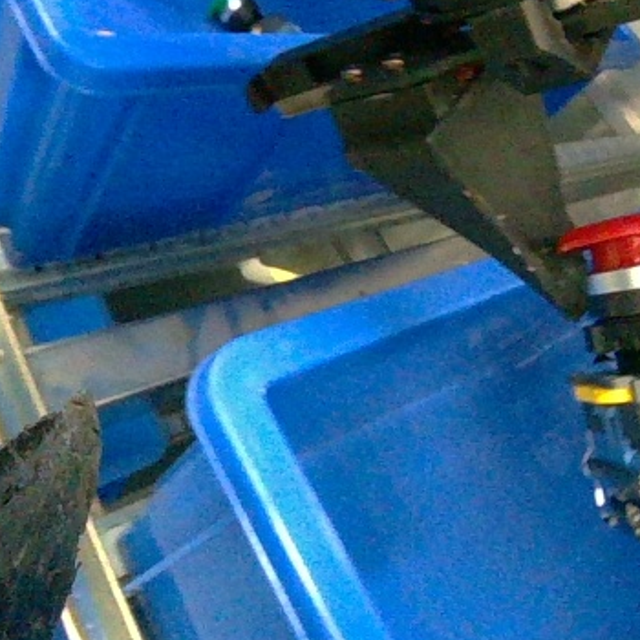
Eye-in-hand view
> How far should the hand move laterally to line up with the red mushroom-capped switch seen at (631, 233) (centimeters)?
right by 6.8 cm
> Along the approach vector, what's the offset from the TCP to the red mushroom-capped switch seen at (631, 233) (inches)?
around 3.5 in
